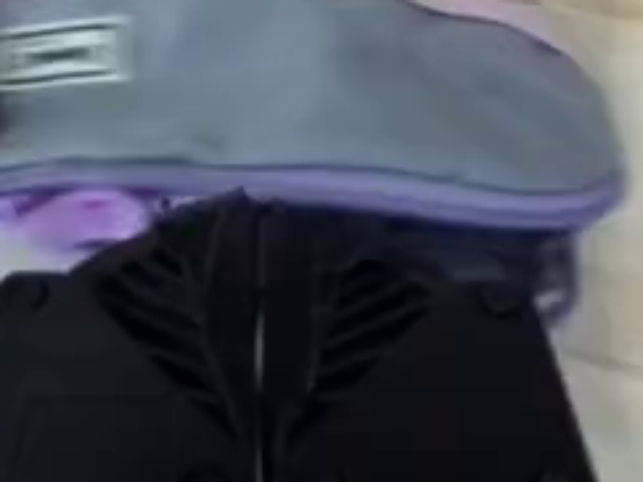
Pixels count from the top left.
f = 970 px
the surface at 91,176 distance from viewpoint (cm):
24
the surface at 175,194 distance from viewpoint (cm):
24
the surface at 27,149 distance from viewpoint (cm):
25
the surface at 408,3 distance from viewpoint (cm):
29
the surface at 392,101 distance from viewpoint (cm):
25
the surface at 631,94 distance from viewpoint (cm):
34
